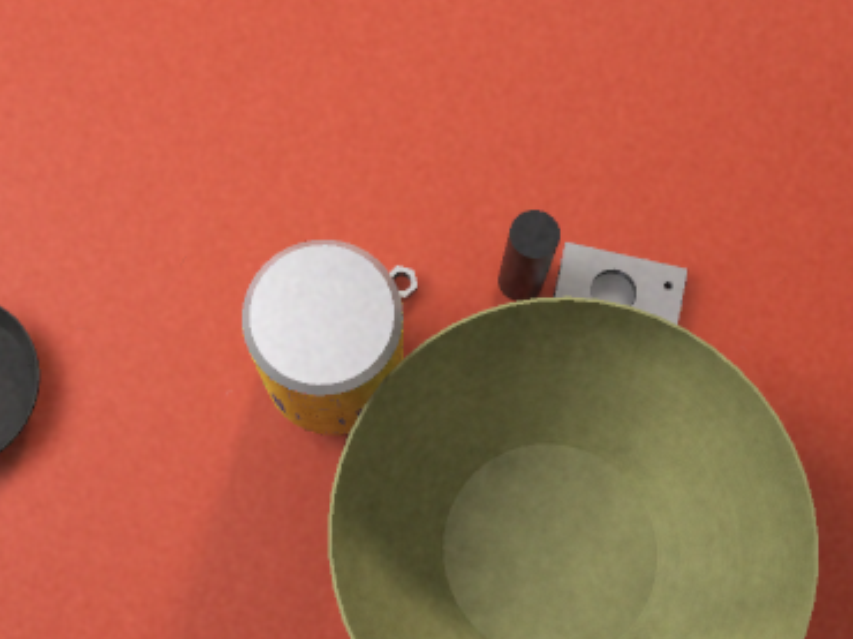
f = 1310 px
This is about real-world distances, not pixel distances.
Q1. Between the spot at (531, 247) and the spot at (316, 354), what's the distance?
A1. 12.2 centimetres.

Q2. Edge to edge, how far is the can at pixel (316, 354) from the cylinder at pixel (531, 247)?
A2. 6.3 centimetres.

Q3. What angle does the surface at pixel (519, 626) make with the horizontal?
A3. 0°.

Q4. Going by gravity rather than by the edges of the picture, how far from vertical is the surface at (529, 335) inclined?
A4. 24°.

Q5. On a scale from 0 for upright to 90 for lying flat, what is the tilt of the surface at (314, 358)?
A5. 90°.

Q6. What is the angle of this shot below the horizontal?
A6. 75°.

